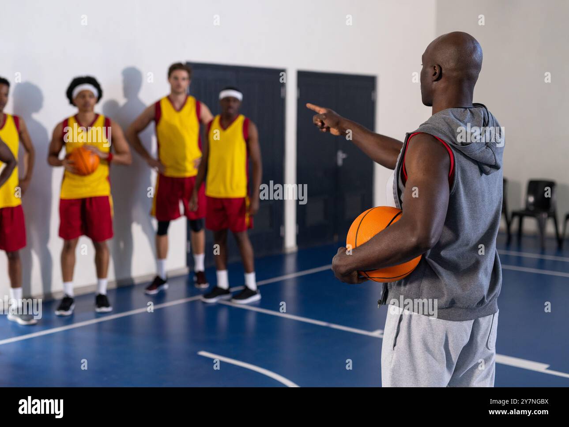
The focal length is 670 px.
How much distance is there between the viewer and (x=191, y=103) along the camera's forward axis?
19.7 feet

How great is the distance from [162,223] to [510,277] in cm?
335

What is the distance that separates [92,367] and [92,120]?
2155 millimetres

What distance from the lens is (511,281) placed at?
6242 mm

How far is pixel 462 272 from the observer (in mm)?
1729

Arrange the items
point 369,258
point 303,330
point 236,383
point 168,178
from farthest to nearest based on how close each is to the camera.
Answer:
point 168,178 > point 303,330 > point 236,383 > point 369,258

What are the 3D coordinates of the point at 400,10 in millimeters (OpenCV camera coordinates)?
(1560, -2739, 8979)

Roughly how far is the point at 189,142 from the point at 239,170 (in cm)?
75

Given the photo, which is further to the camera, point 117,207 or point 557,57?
point 557,57

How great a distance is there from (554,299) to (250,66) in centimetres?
377

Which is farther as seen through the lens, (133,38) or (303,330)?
(133,38)

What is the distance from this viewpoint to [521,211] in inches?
326

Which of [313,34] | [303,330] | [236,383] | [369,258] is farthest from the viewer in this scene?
[313,34]

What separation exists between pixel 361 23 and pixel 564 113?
2858 mm

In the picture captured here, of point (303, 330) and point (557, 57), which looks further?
point (557, 57)

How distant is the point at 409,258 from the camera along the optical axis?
1.58 m

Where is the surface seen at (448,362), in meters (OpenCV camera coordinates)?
(0.43, 0.39, 1.76)

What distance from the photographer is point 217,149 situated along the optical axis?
5.44 metres

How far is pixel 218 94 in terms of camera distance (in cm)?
679

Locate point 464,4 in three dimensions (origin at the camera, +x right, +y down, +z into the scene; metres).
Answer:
(2.52, -2.93, 9.32)

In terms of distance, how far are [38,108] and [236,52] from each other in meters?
2.28

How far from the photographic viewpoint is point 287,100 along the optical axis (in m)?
7.54

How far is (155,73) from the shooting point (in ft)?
20.3
